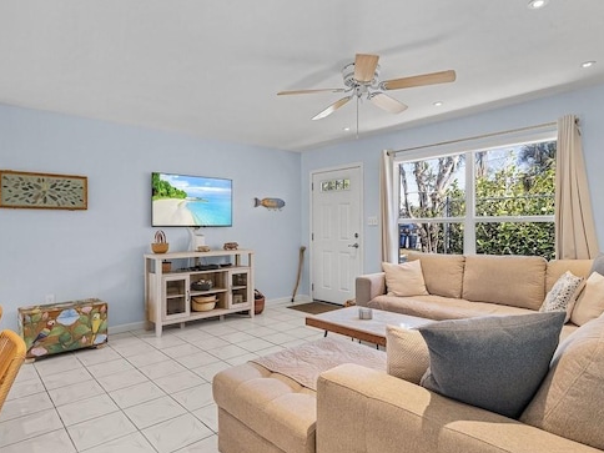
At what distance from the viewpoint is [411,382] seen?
1.34 m

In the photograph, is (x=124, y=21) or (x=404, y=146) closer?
(x=124, y=21)

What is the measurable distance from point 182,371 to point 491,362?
2.63 metres

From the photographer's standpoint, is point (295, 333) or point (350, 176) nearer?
point (295, 333)

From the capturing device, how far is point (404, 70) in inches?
115

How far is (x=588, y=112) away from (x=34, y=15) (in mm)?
4291

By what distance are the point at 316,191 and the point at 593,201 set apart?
3.40 m

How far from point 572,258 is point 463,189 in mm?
1313

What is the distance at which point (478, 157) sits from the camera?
171 inches

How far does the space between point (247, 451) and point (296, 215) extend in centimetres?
460

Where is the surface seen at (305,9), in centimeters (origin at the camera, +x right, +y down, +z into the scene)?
(1, -118, 207)

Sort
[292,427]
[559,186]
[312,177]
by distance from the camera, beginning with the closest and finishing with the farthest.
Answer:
[292,427]
[559,186]
[312,177]

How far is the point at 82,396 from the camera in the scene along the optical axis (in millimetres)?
2616

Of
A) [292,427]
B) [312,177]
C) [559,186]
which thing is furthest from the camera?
[312,177]

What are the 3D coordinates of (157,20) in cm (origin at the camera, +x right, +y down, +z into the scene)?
(-83, -119, 214)

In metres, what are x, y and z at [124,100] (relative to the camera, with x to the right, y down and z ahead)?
(-1.67, -1.18, 3.46)

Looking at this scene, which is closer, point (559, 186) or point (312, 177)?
point (559, 186)

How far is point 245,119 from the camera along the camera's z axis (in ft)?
13.7

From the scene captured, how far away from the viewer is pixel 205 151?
4.97 metres

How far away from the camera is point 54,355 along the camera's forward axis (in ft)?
11.2

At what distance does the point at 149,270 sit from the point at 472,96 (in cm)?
384

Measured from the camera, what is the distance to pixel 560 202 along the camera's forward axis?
3636 mm

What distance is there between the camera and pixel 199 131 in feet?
15.3
